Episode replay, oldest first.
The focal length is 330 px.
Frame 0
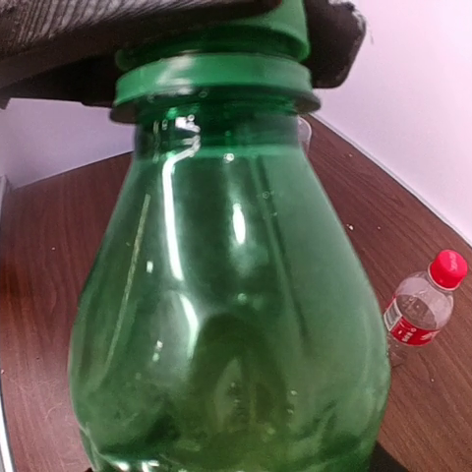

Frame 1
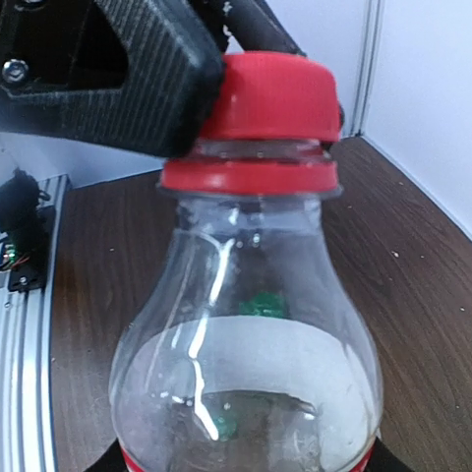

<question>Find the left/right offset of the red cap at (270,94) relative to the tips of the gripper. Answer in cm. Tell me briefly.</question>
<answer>Roughly 0.3 cm right.</answer>
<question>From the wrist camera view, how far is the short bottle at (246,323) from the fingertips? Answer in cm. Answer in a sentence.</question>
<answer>That's about 5.5 cm.</answer>
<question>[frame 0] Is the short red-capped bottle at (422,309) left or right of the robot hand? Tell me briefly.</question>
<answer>Right.</answer>
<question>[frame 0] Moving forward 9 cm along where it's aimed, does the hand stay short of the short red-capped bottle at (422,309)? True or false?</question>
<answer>True</answer>
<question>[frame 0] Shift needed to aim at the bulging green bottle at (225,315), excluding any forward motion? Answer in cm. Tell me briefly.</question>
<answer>Just 0.4 cm left and 5.7 cm up.</answer>
